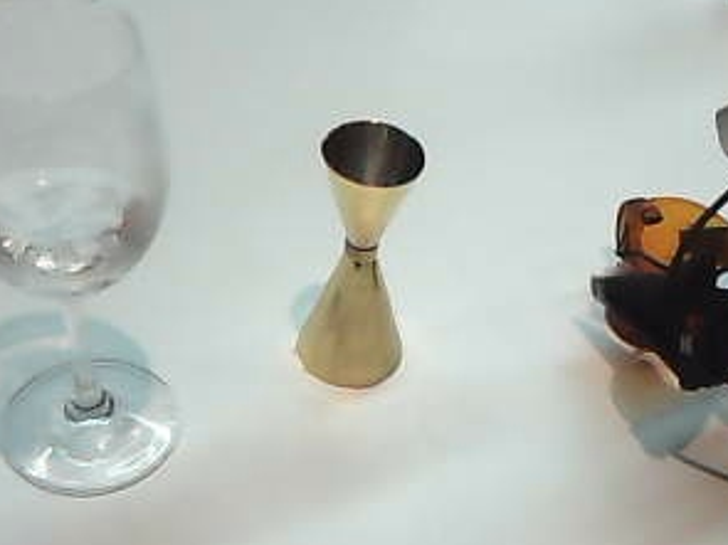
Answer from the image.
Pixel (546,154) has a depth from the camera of 27.1in.
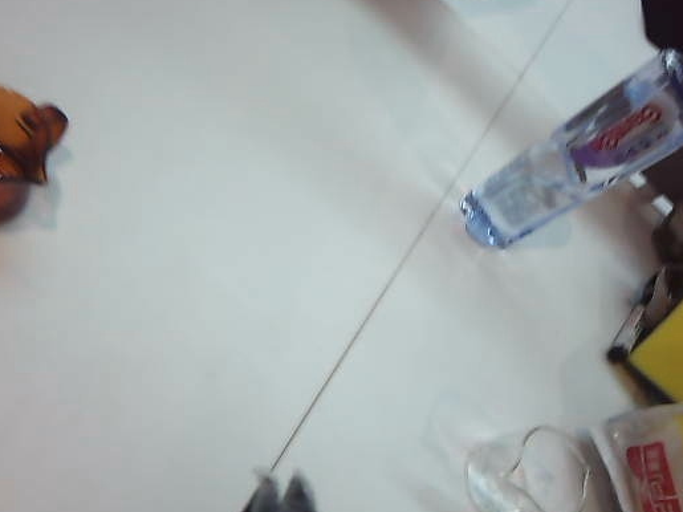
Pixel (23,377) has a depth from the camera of 12.5in.
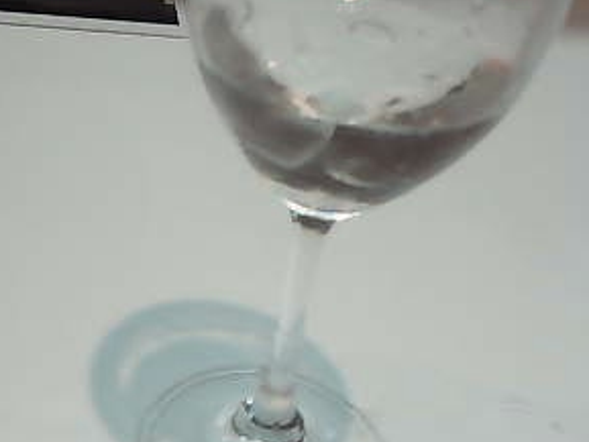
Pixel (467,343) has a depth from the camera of 13.4in.
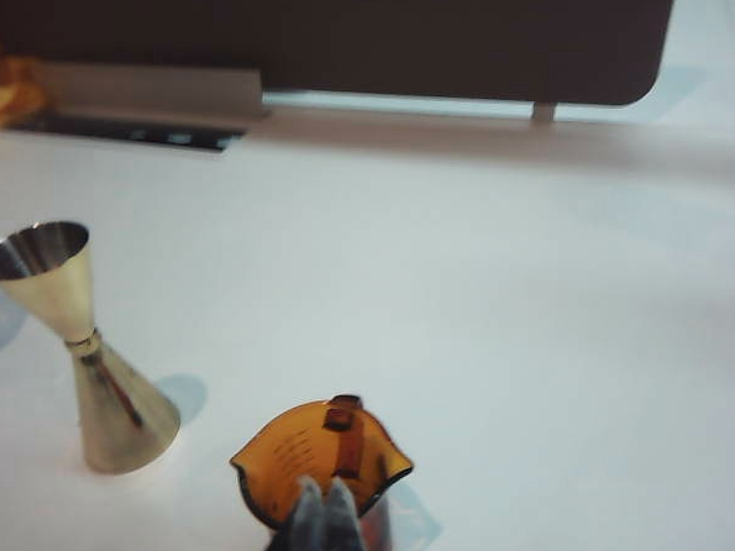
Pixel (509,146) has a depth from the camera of 22.0in.
